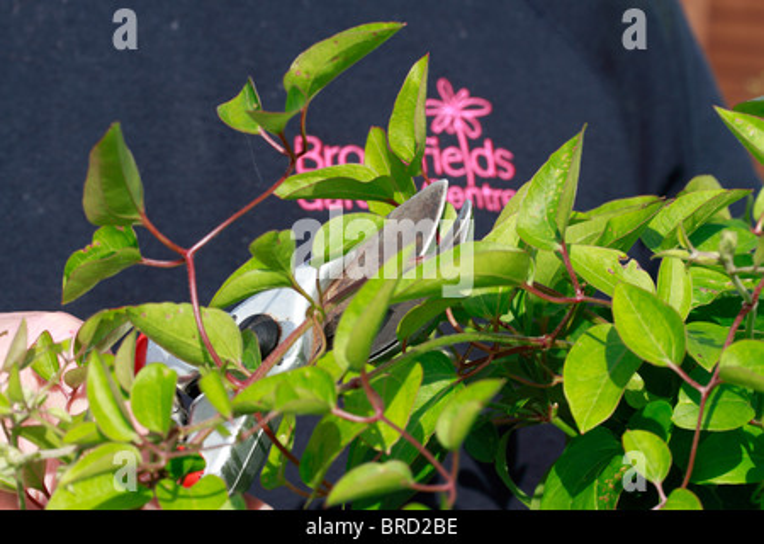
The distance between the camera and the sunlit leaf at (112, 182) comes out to 464 mm.
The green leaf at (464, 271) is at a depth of 451 mm.
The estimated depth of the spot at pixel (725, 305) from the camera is 577 mm.
